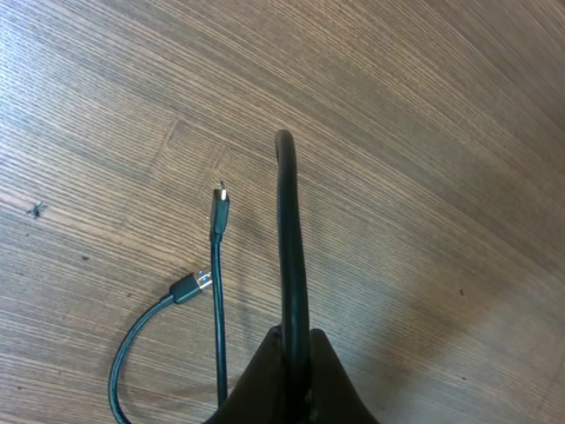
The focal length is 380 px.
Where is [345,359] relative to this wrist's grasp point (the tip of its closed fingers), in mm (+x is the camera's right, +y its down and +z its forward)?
(51, 93, 229)

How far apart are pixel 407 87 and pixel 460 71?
0.194 feet

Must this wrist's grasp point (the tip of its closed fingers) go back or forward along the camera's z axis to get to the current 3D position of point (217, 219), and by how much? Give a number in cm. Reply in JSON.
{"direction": "forward", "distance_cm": 18.4}

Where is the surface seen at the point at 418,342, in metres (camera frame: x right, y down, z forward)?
(0.126, 0.121, 0.347)

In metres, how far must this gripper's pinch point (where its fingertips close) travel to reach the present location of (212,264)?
0.19

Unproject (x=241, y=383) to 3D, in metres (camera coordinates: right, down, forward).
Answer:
(-0.007, 0.029, 0.066)

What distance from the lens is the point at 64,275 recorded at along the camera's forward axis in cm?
25.2

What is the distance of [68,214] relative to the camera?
25.0 cm

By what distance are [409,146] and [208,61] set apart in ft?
0.58

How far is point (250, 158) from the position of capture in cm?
28.2

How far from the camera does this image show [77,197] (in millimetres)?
250

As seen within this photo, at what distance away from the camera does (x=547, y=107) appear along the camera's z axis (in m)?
0.37

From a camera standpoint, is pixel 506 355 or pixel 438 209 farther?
pixel 506 355

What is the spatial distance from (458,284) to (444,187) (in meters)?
0.09

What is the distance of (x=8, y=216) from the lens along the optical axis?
24.0 cm

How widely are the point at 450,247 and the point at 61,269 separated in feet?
1.03

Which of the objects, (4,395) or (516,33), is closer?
(4,395)

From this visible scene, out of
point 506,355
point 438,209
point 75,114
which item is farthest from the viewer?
point 506,355

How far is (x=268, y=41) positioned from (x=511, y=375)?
40.5cm

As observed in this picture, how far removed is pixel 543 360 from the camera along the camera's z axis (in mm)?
403

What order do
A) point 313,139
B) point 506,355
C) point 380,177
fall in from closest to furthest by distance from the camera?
point 313,139 < point 380,177 < point 506,355

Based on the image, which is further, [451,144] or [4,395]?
[451,144]

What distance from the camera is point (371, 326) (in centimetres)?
32.9

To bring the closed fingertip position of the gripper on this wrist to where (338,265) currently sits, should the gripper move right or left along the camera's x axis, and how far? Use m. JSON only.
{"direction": "right", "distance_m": 0.043}

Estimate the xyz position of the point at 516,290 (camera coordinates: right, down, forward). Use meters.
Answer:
(0.241, 0.081, 0.380)

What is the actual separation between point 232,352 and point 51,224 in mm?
154

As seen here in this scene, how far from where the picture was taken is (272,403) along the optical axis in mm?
60
